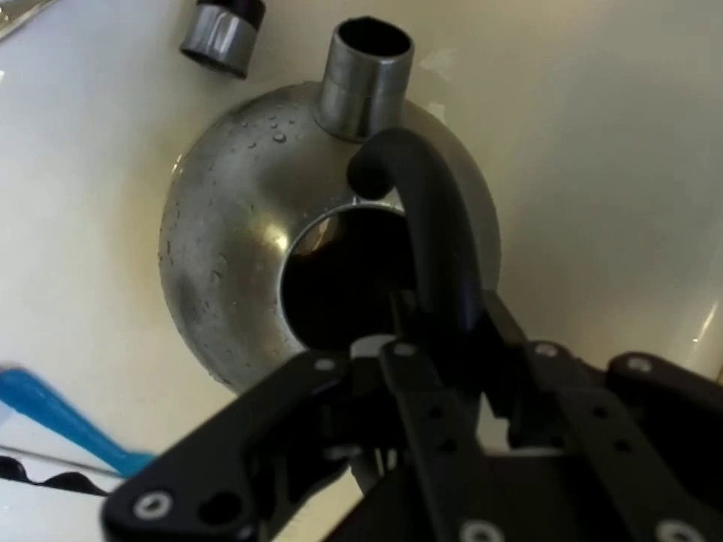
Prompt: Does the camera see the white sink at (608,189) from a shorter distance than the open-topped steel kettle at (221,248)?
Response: No.

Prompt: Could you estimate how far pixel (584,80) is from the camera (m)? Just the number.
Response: 0.384

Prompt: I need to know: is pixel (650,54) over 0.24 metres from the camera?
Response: Yes.

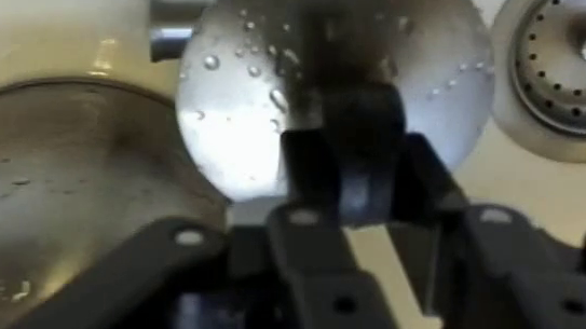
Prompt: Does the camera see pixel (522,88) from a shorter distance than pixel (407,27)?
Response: No.

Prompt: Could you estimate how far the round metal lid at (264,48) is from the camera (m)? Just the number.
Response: 0.178

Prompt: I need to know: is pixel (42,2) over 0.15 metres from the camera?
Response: Yes.

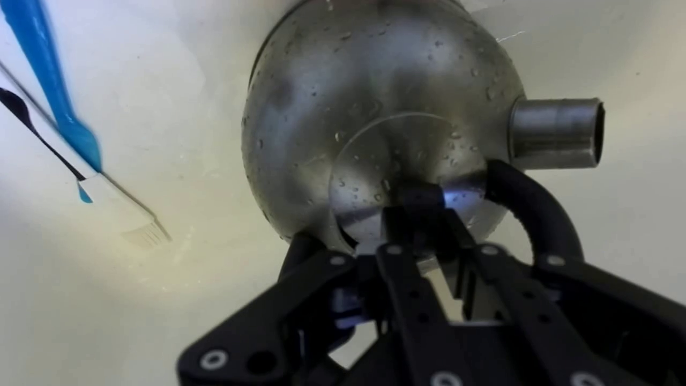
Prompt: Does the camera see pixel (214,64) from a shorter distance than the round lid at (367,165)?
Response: No.

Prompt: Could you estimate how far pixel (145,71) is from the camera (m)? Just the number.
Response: 0.279

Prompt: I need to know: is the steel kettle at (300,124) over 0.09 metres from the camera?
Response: Yes.

